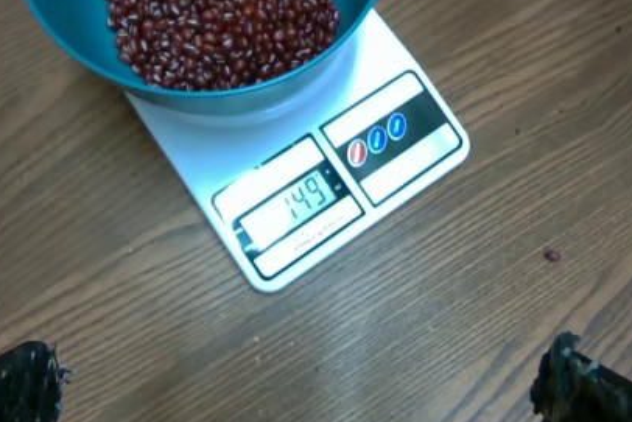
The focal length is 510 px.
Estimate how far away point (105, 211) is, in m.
0.294
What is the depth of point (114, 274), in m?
0.285
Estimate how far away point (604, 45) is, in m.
0.334
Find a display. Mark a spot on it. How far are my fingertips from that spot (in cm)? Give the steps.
Where the fingertips would meet: pixel (300, 372), depth ≈ 9.5 cm
Display: pixel (305, 198), depth ≈ 28.3 cm
Ahead = object depth − fingertip depth = 28.3 − 9.5 = 18.8 cm
Right of the fingertips ≈ 0.1 cm
Down from the fingertips ≈ -3.1 cm
Total distance = √(ahead² + right² + down²) = √(18.8² + 0.1² + (-3.1)²) = 19.1 cm
